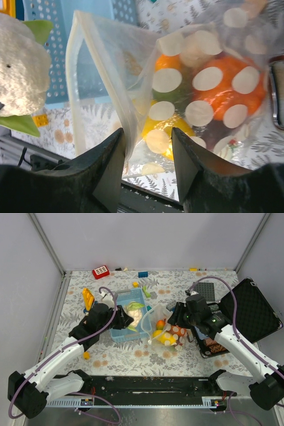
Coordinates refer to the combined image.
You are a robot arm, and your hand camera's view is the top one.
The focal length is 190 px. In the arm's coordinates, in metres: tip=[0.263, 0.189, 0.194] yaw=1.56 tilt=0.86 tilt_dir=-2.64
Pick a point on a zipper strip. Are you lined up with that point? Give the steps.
Zipper strip: at (76, 80)
Spot straight below the gripper: (181, 116)
Gap right in the image: about -0.138 m
Gap up in the image: about 0.041 m
Image right, in the arm's axes = (cos(yaw), sin(yaw)) = (cos(1.56), sin(1.56)) = (0.011, 1.000)
Image up, in the arm's axes = (-sin(yaw), cos(yaw)) = (-1.000, 0.011)
Move = gap right * image right + gap up * image up = -0.138 * (0.011, 1.000) + 0.041 * (-1.000, 0.011) = (-0.043, -0.138) m
New position = tip + move = (0.263, 0.189) + (-0.043, -0.138) = (0.220, 0.051) m
Distance to move = sqrt((-0.043)^2 + (-0.138)^2) = 0.145 m
Lined up (within 0.02 m)? 0.145 >= 0.02, so no
